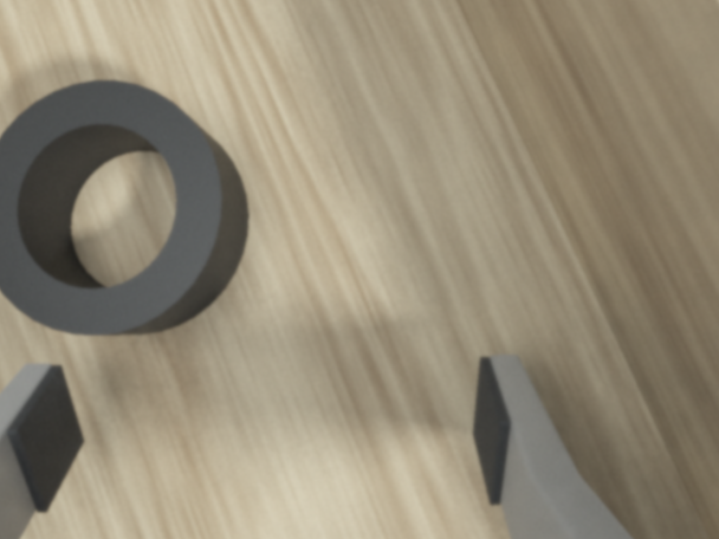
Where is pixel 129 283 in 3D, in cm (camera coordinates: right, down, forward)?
(-4.3, 0.3, 11.6)

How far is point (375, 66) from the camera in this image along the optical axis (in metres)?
0.135

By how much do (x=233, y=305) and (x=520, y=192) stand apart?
65 millimetres

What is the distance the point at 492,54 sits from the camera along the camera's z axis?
0.125 meters

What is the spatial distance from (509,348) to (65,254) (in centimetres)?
9.6

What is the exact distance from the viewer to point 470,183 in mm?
130

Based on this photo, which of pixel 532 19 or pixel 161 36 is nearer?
pixel 532 19

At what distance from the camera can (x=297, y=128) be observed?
135 millimetres

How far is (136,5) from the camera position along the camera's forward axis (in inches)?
5.57

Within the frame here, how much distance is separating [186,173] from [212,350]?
0.128 feet

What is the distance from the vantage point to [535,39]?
0.099 metres

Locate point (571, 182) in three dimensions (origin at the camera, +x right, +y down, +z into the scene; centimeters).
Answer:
(3.8, -1.5, 11.1)

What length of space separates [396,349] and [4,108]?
10.6 centimetres

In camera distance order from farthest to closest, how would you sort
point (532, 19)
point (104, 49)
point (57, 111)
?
point (104, 49), point (57, 111), point (532, 19)

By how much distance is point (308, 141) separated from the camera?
13.4 centimetres

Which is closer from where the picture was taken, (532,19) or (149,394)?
(532,19)

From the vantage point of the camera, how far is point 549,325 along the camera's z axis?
0.413ft
